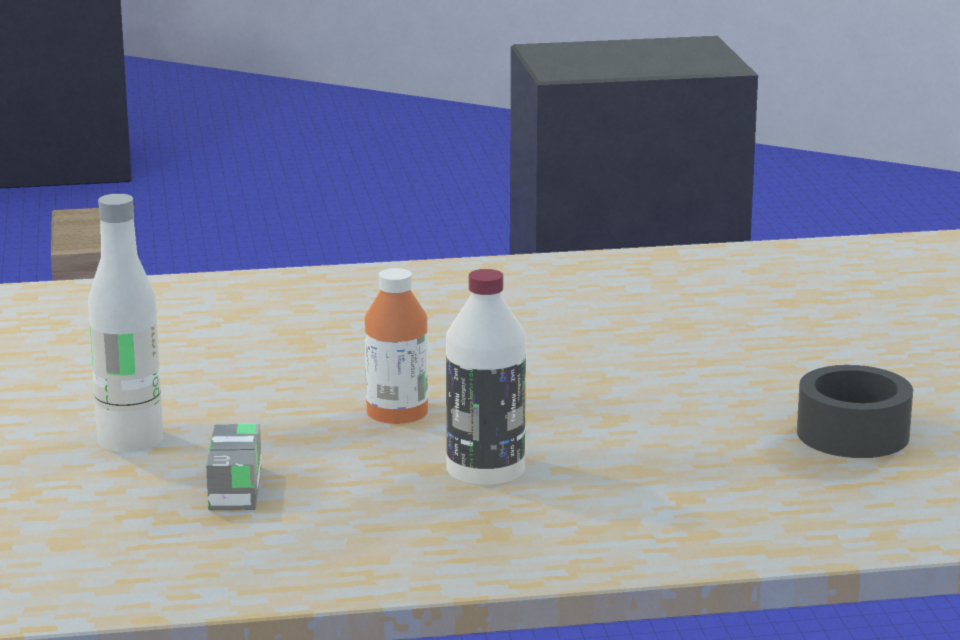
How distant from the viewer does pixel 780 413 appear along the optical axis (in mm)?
2151

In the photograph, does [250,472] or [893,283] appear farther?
[893,283]

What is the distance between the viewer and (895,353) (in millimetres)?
2288

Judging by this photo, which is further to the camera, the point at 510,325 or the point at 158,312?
the point at 158,312

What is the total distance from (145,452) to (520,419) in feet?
1.135

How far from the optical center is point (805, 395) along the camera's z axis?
2.074 metres

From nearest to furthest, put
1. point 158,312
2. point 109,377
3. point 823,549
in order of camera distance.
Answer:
point 823,549 < point 109,377 < point 158,312

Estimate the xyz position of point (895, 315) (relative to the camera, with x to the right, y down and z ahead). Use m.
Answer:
(0.433, -0.005, 2.384)

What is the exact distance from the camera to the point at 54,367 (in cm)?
225.4

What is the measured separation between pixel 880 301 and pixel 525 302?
375 mm

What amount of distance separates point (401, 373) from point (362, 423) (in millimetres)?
63

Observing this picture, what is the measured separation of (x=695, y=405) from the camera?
2169 millimetres

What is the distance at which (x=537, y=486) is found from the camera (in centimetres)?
200.5

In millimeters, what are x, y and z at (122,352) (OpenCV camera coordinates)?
(-318, 29, 2035)

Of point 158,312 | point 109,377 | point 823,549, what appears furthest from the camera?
point 158,312

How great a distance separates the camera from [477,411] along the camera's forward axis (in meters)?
1.984

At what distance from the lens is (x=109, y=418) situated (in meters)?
2.062

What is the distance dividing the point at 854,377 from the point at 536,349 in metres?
0.338

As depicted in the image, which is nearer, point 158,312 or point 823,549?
point 823,549

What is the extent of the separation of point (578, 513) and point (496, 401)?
12.0 cm

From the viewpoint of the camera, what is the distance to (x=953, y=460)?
2.055 metres

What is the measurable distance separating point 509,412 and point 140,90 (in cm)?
369.3

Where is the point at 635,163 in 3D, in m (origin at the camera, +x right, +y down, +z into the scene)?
(0.222, -0.224, 3.276)
